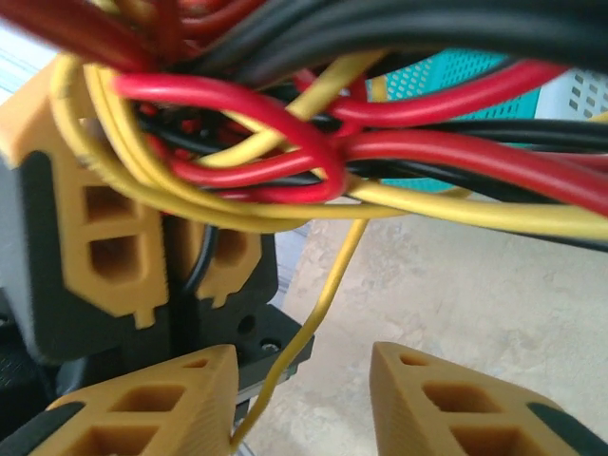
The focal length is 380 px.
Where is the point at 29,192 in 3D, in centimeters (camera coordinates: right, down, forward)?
(-4.7, -0.6, 6.4)

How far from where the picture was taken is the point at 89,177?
70 millimetres

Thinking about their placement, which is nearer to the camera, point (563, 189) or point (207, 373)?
point (563, 189)

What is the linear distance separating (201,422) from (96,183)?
48 millimetres

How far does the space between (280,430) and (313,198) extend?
1.730 ft

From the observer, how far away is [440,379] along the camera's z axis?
7.2cm

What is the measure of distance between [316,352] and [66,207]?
48.7cm

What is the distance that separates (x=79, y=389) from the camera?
0.231 ft

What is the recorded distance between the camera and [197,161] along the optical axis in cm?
7.2

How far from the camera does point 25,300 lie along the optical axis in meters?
0.065

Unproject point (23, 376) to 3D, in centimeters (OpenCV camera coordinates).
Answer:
(-6.2, 3.4, 8.3)

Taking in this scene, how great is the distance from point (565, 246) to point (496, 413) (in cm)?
30.8

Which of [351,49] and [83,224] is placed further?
[83,224]

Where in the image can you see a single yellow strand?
[313,313]

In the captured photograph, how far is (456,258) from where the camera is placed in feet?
1.279

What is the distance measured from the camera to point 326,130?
6.4cm

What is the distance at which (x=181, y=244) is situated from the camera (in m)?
0.090

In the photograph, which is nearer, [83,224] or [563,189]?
[563,189]
